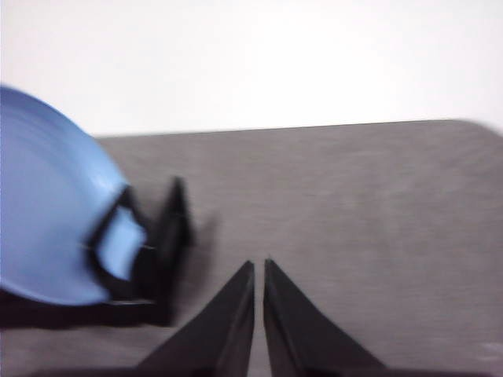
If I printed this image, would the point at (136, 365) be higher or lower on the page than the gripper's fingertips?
lower
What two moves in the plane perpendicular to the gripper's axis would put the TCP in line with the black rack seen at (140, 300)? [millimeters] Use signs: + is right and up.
(-96, -118)
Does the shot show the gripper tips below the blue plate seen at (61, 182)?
yes
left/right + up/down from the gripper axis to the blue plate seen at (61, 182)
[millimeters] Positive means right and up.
(-193, -50)
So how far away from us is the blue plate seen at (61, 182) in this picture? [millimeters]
350
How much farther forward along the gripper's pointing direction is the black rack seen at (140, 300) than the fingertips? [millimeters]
132
